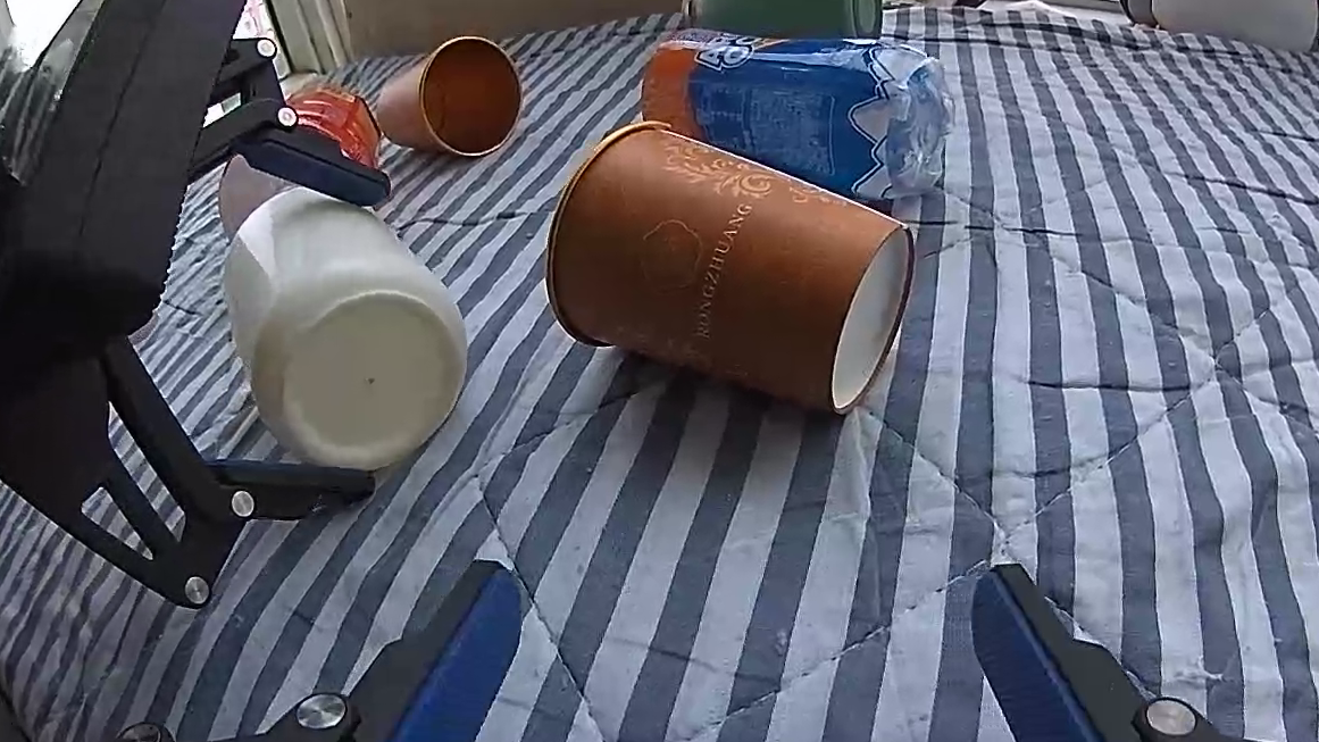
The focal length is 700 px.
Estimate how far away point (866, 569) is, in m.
0.156
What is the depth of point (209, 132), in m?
0.156
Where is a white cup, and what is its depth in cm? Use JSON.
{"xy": [351, 346], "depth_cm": 17.3}
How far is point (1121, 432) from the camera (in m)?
0.174
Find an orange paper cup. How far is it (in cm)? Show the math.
Pixel: (698, 258)
Edge pixels: (690, 368), (764, 167)
Size in the image = sqrt((764 - 690)**2 + (368 - 167)**2) = 214 px
True size ~ 5.7 cm
Distance = focal length * true size / size in the image = 700 * 5.7 / 214 = 18.6 cm
